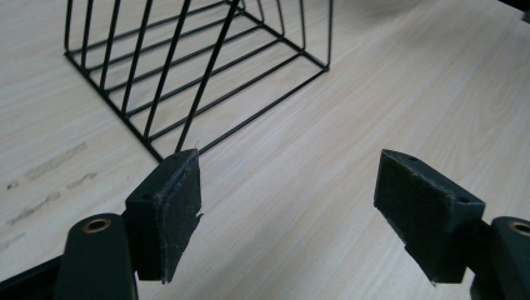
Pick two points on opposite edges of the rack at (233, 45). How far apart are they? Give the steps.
Physical size ≈ 20.2 cm
Edges: (88, 80), (313, 80)
Size in pixels = 313 - 88 = 225 px
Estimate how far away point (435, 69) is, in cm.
31.9
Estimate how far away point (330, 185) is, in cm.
20.7
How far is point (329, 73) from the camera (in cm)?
28.5
